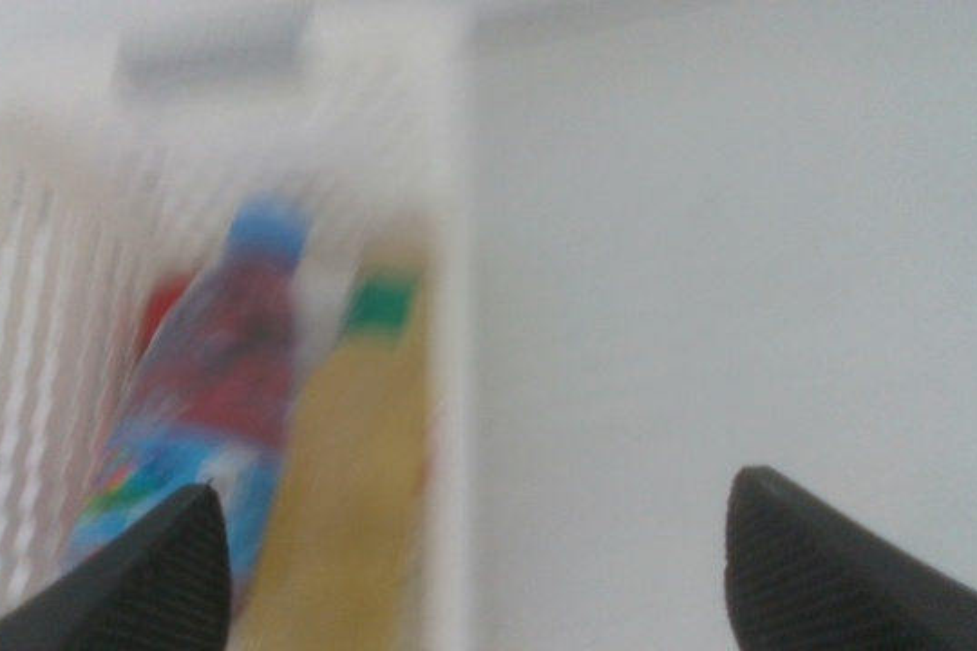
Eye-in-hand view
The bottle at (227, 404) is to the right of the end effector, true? no
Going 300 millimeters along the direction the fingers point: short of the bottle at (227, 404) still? no
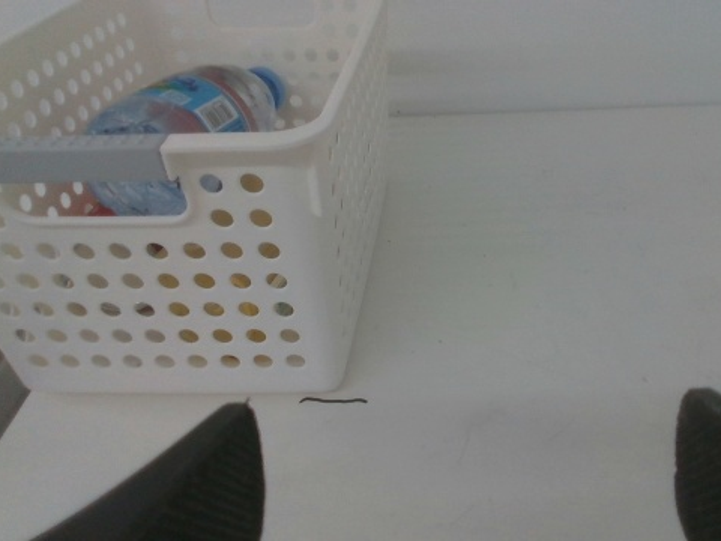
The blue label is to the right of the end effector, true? no
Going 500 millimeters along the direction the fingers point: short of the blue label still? no
